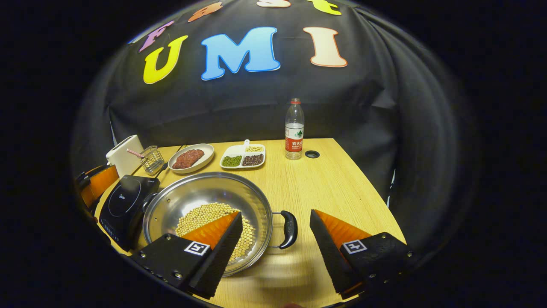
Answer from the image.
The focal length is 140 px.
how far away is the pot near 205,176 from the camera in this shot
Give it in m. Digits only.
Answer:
0.293
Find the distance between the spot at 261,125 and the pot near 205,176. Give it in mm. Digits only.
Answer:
363
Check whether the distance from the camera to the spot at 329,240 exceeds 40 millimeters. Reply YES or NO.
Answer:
YES
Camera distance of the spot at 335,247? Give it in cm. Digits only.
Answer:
7.0
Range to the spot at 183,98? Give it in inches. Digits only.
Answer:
19.1
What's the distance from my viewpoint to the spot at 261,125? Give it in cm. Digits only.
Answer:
57.0
